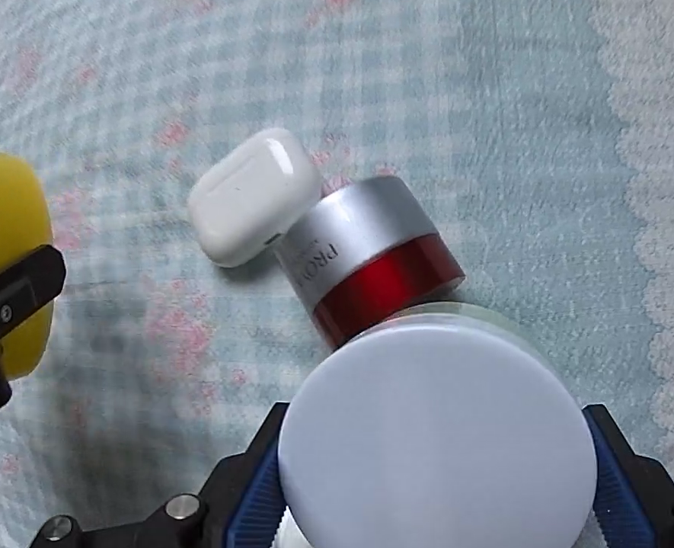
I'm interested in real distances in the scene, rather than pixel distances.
From the spot at column 175, row 55 to the spot at column 113, row 78 it is 44 mm.
The real-world distance between the spot at column 377, row 387 and the spot at column 233, row 427 is approximately 123 mm.
The spot at column 175, row 55 appears at a camera distance of 214 mm.
The distance from the camera to the spot at column 377, row 387 is 87 mm.
Measured from the camera, the spot at column 58, row 488 is 227 mm away.
Of the two, the spot at column 55, row 213 and the spot at column 567, row 18, the one nearest the camera is the spot at column 567, row 18.
